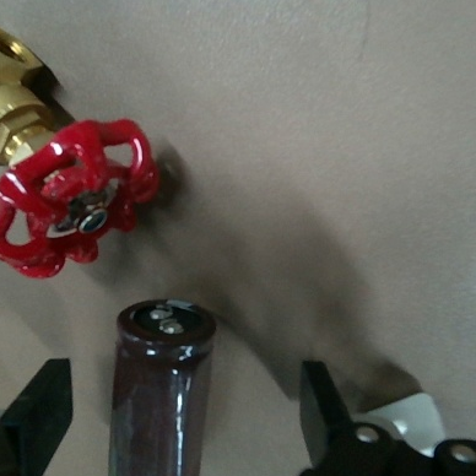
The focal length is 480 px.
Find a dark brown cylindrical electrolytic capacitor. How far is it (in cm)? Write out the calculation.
Location: (166, 336)
Edges: (114, 399), (205, 405)
Size in the image = sqrt((205 - 114)^2 + (405 - 399)^2) = 91 px
Real size ≈ 2.7 cm
Distance = focal length * real size / size in the image = 480 * 2.7 / 91 = 14.2 cm
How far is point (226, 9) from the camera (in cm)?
13.5
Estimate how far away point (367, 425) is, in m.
0.11
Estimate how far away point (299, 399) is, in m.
0.15
